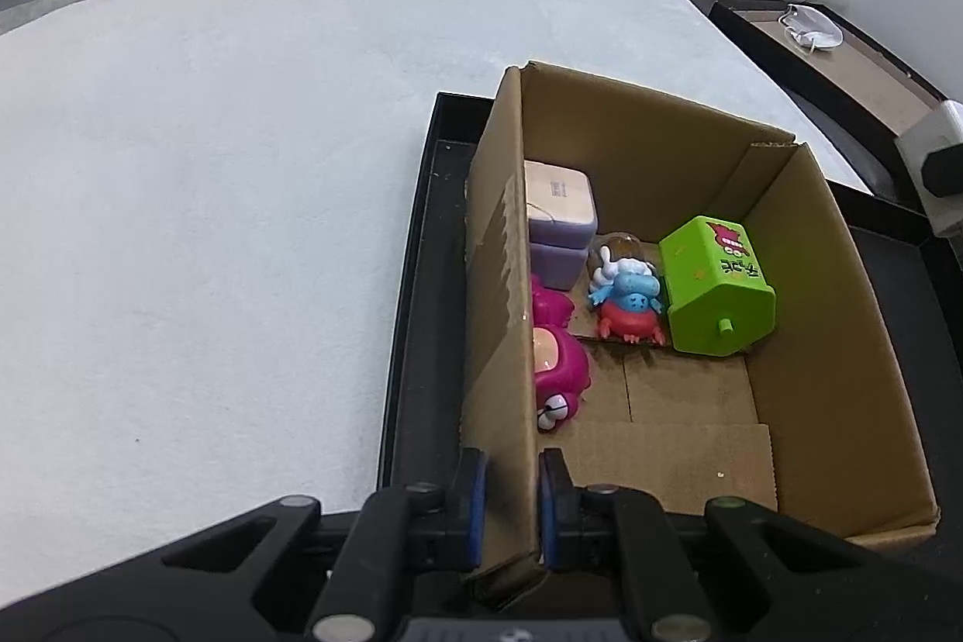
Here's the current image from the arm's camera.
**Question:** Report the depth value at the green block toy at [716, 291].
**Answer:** 24.7 cm.

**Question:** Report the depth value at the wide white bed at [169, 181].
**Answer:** 27.6 cm.

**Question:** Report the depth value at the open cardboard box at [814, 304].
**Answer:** 24.0 cm.

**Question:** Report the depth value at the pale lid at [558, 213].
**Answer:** 24.8 cm.

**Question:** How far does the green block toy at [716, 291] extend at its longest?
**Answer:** 6.9 cm.

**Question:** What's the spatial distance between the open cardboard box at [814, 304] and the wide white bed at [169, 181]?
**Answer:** 34.1 cm.

